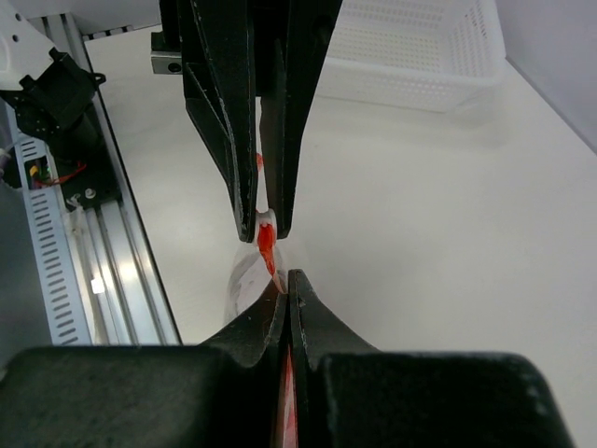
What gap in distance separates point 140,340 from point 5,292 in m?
0.175

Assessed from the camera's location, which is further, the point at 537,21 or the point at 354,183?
the point at 537,21

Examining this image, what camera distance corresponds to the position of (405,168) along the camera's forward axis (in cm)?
55.6

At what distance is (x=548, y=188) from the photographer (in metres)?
0.562

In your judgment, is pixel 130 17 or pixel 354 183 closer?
pixel 354 183

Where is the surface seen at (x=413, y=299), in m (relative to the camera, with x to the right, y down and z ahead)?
(0.148, 0.092, 0.467)

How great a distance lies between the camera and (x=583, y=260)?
1.675 ft

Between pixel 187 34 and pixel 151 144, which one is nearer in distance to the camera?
pixel 187 34

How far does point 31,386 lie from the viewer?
31 mm

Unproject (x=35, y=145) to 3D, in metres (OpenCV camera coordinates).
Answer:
(-0.378, -0.118, 0.520)

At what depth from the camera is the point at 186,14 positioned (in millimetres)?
139

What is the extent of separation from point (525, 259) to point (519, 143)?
210 mm

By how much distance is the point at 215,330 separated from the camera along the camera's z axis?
1.413 ft

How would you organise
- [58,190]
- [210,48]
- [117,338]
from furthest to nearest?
[58,190]
[117,338]
[210,48]

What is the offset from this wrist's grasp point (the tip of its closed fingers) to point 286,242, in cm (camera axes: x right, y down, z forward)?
(-1.2, 0.0, 33.9)

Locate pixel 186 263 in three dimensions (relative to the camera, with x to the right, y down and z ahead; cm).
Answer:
(-14.2, 4.6, 46.3)

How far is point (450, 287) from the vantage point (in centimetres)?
47.7

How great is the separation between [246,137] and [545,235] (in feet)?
1.788

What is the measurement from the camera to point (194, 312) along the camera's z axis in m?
0.438

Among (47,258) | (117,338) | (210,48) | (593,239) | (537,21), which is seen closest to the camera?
(210,48)

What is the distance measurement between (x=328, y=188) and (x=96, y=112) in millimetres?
370

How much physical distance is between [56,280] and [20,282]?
41 mm

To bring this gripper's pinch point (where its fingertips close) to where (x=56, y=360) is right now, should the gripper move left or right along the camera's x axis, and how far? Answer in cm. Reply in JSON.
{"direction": "left", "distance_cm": 1.8}

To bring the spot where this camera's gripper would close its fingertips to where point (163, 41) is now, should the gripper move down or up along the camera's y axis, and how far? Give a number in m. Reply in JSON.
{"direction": "up", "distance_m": 0.105}

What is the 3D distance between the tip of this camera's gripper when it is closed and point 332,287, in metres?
0.324

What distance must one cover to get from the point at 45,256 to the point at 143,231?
119 mm

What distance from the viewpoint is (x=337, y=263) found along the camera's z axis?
1.574 feet
